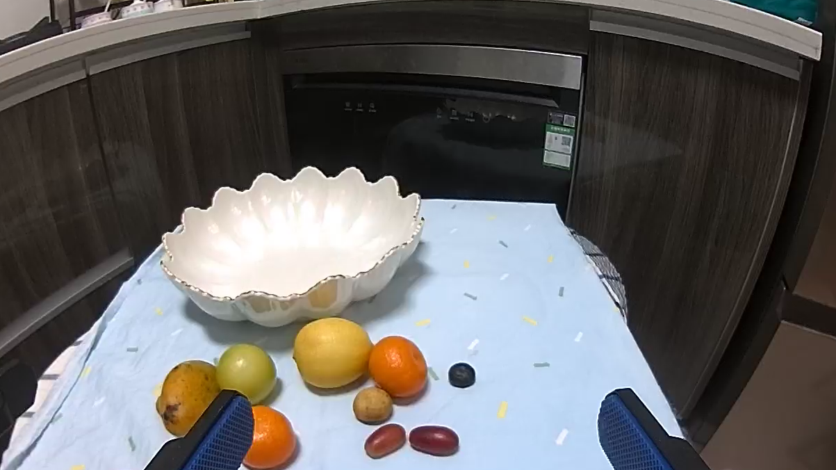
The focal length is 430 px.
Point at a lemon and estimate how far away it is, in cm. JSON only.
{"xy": [333, 351], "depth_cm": 30.0}
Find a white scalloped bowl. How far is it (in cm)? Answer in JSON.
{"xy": [288, 249], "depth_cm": 49.5}
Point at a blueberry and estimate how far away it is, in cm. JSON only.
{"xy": [461, 374], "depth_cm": 32.0}
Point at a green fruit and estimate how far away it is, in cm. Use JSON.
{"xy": [246, 368], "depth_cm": 28.6}
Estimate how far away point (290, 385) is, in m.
0.321
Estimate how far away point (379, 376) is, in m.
0.299
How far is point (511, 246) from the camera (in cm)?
50.1
